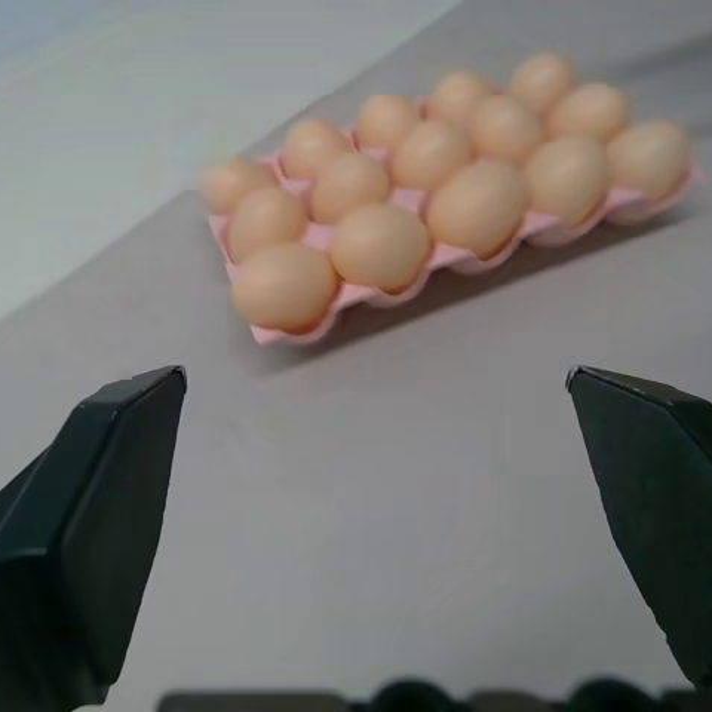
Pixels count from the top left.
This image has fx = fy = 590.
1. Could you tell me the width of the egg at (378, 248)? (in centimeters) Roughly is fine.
roughly 4 cm
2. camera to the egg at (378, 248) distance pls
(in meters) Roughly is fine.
roughly 0.25 m
